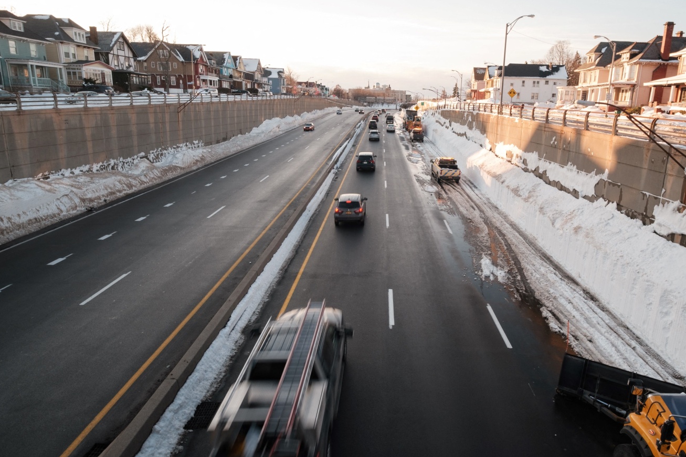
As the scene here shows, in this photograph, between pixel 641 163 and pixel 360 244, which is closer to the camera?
pixel 641 163

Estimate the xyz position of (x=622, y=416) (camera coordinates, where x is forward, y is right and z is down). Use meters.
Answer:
(7.94, 5.41, 3.63)

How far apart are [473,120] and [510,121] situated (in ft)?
48.6

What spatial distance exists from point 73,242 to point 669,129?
2264 cm

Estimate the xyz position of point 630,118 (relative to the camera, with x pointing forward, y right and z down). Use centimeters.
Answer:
(1375, 989, -378)

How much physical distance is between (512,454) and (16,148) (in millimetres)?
25888

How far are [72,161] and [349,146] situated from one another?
30.2 m

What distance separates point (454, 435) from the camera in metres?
8.02

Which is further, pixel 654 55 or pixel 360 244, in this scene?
pixel 654 55

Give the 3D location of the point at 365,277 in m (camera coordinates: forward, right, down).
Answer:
(15.33, 0.87, 1.67)

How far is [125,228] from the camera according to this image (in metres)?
21.0

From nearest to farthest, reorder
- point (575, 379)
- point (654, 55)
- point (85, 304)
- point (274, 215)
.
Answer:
point (575, 379) → point (85, 304) → point (274, 215) → point (654, 55)

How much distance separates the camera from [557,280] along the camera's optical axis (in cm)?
1442

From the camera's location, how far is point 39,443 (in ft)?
27.6

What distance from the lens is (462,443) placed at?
7.82 meters

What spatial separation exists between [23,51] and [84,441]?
63.2m

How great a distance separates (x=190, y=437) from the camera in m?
8.35

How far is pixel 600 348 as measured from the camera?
10407mm

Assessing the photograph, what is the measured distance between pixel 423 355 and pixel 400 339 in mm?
922

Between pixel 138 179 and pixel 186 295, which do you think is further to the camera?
pixel 138 179

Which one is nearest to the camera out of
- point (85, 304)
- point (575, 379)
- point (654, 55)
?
point (575, 379)

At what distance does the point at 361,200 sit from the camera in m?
21.3

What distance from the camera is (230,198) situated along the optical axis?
27010 mm
